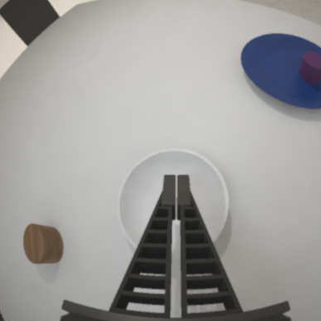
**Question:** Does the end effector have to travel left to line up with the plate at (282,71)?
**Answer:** Nope

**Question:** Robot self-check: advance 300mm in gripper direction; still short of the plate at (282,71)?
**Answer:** Nope

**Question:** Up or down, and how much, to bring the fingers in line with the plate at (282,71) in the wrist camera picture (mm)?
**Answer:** 89mm up

